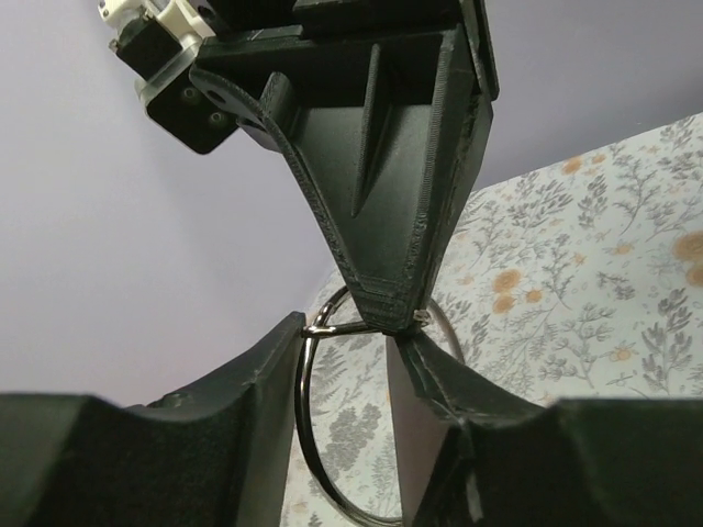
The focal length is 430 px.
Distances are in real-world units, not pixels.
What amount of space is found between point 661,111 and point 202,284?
2.588ft

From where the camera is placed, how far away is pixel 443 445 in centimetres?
6.4

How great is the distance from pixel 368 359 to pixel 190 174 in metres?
0.495

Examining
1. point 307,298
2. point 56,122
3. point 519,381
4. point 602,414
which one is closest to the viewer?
point 602,414

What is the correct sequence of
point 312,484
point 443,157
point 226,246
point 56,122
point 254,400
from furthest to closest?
1. point 226,246
2. point 56,122
3. point 312,484
4. point 443,157
5. point 254,400

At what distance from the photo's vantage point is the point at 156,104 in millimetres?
188

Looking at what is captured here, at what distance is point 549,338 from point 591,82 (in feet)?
1.327

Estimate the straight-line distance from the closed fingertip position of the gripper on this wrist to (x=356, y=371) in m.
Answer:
0.509

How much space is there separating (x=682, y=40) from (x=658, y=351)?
0.427 metres

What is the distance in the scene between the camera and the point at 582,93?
2.064ft

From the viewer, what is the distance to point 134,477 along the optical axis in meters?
0.042

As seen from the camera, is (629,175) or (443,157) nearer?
(443,157)

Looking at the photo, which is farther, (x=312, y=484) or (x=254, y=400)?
(x=312, y=484)

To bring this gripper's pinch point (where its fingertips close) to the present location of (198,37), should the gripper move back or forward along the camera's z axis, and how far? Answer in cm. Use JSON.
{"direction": "forward", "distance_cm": 3.2}

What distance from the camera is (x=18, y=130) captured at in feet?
2.115

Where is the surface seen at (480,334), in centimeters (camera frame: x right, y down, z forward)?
(15.5, 8.0, 52.4)

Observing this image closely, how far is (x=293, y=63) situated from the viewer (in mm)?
136

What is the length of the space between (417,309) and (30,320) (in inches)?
27.85

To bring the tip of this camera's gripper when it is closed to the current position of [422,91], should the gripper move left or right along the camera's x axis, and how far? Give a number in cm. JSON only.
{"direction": "right", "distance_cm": 2.4}

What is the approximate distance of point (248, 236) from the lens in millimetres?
877

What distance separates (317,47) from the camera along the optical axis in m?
0.127

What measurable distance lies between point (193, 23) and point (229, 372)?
6.24 inches

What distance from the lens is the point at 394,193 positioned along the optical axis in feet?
0.386

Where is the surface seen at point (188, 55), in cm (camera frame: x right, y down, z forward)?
(-7.2, -9.3, 18.3)

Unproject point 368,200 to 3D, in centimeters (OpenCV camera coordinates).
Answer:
(0.4, -2.0, 12.1)

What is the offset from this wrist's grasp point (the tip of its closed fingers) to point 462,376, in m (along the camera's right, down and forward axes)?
(0.027, 0.004, -0.060)

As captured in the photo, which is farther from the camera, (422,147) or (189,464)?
(422,147)
